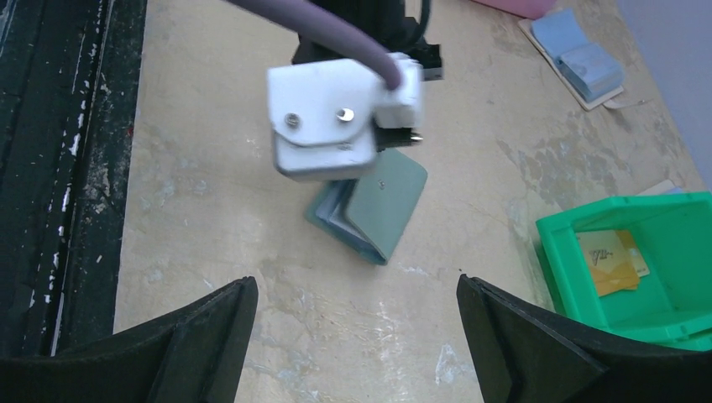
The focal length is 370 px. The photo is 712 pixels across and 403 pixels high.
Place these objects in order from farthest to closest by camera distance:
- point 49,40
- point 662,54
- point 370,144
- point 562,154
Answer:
point 662,54 > point 562,154 > point 49,40 > point 370,144

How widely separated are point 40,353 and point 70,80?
0.211 meters

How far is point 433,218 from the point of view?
352 mm

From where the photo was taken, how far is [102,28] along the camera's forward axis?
0.322 metres

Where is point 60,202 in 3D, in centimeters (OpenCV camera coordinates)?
(-21.8, -0.2, 26.1)

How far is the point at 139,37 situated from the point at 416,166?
0.282 meters

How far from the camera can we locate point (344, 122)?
0.140 m

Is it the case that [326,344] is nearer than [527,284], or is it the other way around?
[326,344]

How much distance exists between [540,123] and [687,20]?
1.057 feet

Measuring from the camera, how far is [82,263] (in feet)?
0.836

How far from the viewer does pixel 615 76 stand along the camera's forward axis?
0.509 meters

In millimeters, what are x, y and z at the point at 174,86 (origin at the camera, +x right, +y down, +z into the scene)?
(-168, -106, 323)

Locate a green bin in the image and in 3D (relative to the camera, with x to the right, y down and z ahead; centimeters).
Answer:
[672, 211], at (32.5, 0.6, 37.7)

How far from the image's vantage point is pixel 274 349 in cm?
27.0

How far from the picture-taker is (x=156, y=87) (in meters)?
0.318

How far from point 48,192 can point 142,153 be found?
68mm

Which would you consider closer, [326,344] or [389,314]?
[326,344]

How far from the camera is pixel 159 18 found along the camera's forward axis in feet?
1.134
